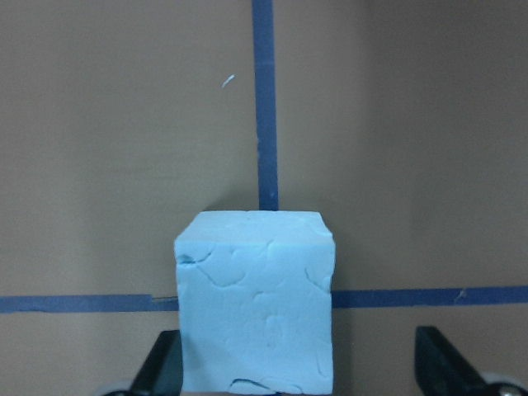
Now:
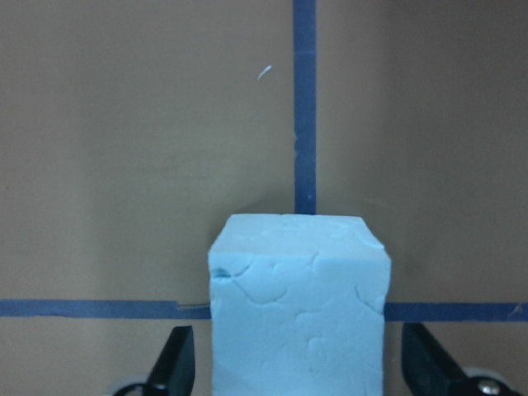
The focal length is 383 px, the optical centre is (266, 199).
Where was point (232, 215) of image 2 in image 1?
[200, 212]
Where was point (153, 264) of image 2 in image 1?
[128, 260]
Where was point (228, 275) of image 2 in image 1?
[193, 261]
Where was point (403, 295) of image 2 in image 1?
[359, 283]
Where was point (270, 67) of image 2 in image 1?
[233, 76]
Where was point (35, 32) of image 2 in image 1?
[15, 45]
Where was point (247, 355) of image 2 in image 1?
[211, 333]
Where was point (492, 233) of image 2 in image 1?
[436, 225]
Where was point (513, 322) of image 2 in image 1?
[459, 305]
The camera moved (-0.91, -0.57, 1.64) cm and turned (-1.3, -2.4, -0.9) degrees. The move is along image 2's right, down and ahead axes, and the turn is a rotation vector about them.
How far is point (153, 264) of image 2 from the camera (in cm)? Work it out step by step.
In image 1: (128, 260)
Lens distortion: small
With the camera's turn undone = (128, 260) rotated by (1.3, 2.4, 0.9) degrees = (145, 248)
Disparity in y = 248 - 264 = -16 px
Pixels from centre = 248 - 199 = 49 px
Depth = (focal length · move down - pixels from centre · move ahead) / disparity = (383 · (-0.57) - 49 · 1.64) / (-16) = (-218.31 - 80.36) / (-16) = -298.67 / (-16) = 18.7 cm
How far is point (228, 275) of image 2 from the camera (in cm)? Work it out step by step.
In image 1: (193, 261)
Lens distortion: small
With the camera's turn undone = (193, 261) rotated by (1.3, 2.4, 0.9) degrees = (209, 251)
Disparity in y = 251 - 275 = -24 px
Pixels from centre = 251 - 199 = 52 px
Depth = (focal length · move down - pixels from centre · move ahead) / disparity = (383 · (-0.57) - 52 · 1.64) / (-24) = (-218.31 - 85.28) / (-24) = -303.59 / (-24) = 12.6 cm
